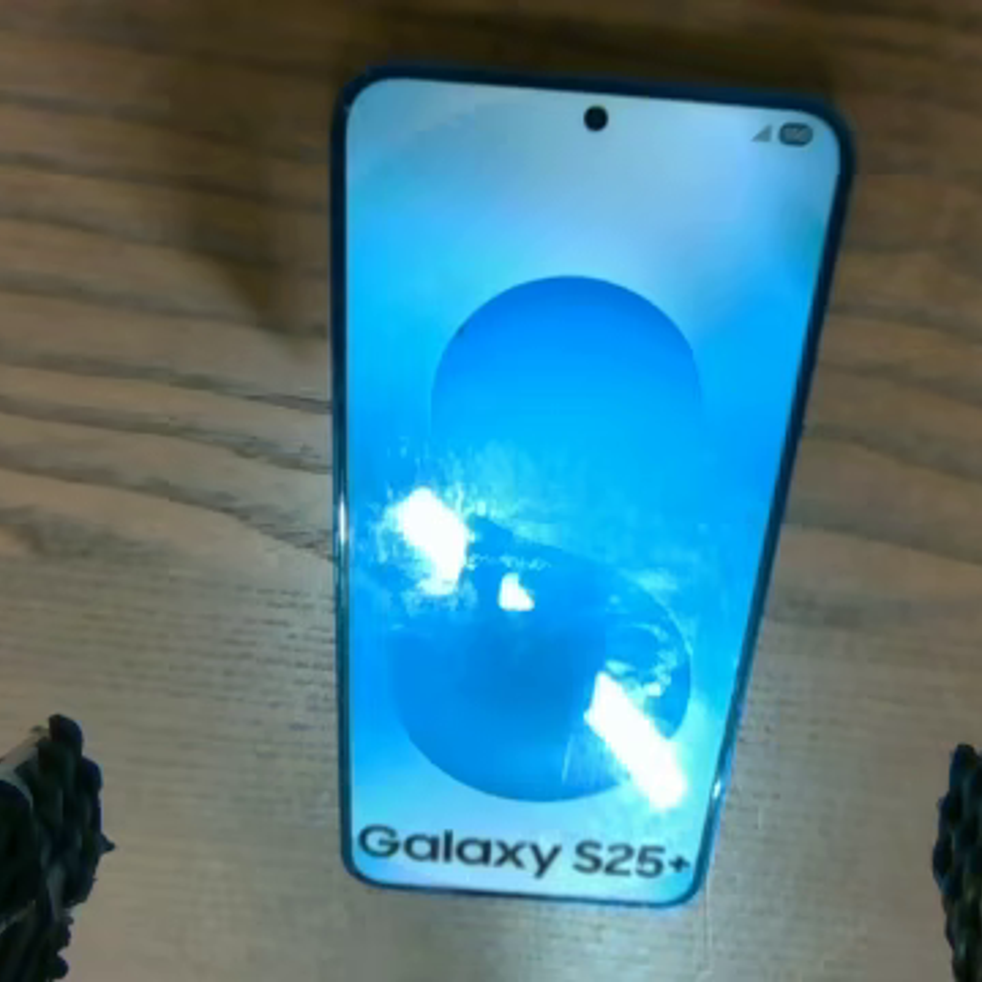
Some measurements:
<question>tcp to the phone at x=587, y=222 along the approach axis, how far
Reply in plain English.</question>
<answer>0.063 m in the pointing direction.</answer>
<question>Looking at the image, how far left or right of the fingertips is the phone at x=587, y=222? Reply in plain English.</question>
<answer>My estimate is 0.010 m right.</answer>
<question>As the gripper's camera sees it, which way, up or down, to aim at the phone at x=587, y=222? Reply in plain English.</question>
<answer>Needs to go up.</answer>
